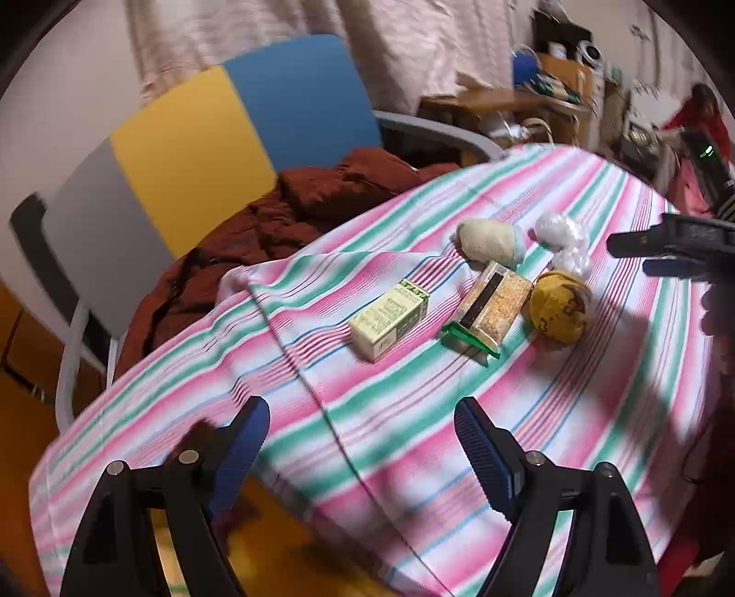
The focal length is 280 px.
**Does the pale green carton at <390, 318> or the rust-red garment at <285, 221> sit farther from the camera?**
The rust-red garment is more distant.

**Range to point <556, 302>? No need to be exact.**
I'd estimate 20 cm.

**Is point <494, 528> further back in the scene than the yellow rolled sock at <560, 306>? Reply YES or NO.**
NO.

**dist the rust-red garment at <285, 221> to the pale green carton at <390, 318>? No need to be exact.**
That's roughly 46 cm.

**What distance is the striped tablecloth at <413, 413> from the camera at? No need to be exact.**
The striped tablecloth at <413, 413> sits about 21 cm away.

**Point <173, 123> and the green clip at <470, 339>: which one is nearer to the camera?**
Looks like the green clip at <470, 339>.

